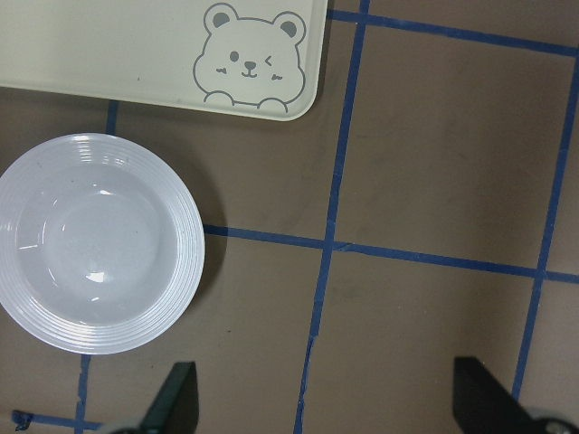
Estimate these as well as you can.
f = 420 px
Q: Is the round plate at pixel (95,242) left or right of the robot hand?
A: left
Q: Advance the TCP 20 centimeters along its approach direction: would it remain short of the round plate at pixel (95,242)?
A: yes
